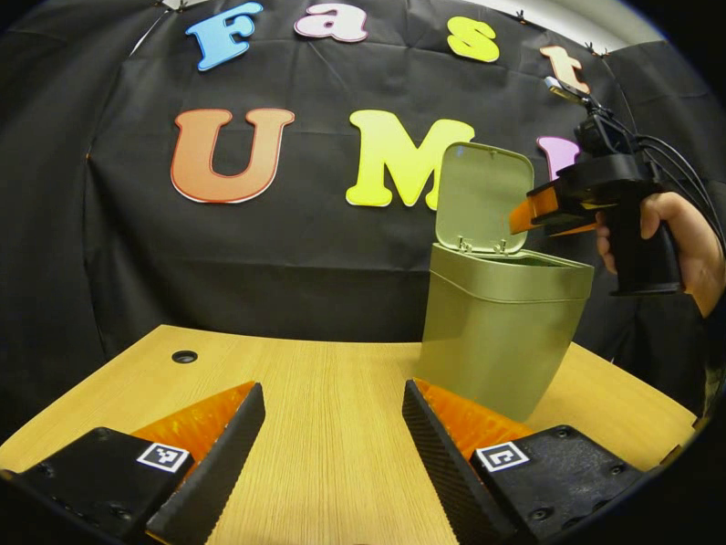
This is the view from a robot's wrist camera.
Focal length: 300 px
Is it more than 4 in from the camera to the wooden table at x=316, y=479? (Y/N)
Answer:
Y
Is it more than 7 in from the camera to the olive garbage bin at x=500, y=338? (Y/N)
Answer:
Y
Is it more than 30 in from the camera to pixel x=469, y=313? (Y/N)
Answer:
N
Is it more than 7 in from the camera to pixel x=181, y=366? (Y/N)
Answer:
Y
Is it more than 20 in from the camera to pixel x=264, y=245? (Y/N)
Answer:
Y
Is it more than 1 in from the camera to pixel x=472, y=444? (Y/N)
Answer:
Y
